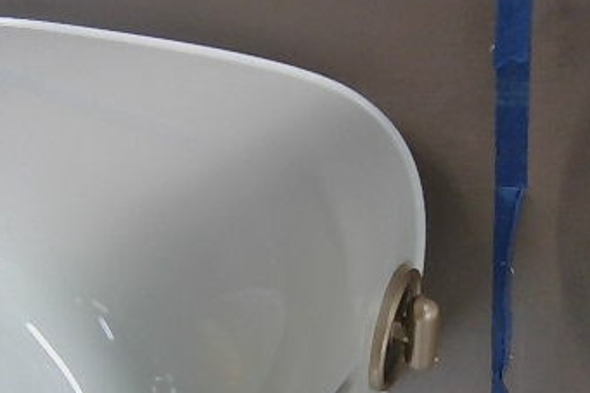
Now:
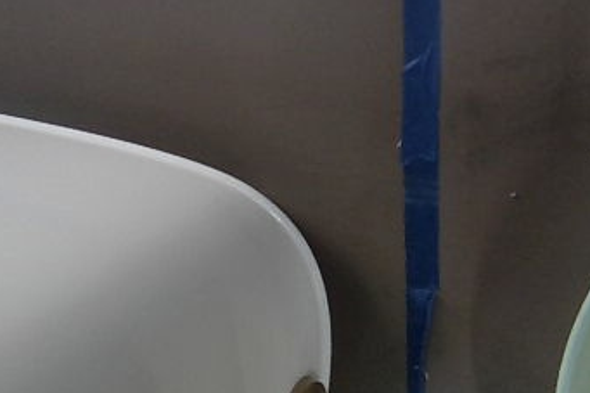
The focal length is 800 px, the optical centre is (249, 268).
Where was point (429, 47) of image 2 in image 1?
out of view
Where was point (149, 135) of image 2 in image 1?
[250, 49]
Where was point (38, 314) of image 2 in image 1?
[186, 178]
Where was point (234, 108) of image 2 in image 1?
[333, 19]
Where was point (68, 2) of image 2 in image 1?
out of view
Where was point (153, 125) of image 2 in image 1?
[254, 39]
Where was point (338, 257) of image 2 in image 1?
[429, 159]
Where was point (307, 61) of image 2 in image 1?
out of view
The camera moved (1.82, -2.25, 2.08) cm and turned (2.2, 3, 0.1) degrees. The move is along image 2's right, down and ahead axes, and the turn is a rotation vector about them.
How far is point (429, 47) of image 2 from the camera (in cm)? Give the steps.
Same point in image 1: out of view, so can't triangulate
Depth ≈ 21.6 cm
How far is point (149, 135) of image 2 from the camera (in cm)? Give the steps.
Same point in image 1: (250, 49)
Lens distortion: small
With the camera's turn undone = (250, 49) rotated by (-2.2, -3, -0.1) degrees = (208, 81)
Shift in x = 208 − 149 = 59 px
Pixels from centre = 208 − 249 = -41 px
Depth = (focal length × move right − pixels from centre × move ahead) / shift = (800 × 1.82 − (-41) × 2.08) / 59 = (1456 − (-85.28)) / 59 = 1541.28 / 59 = 26.1 cm
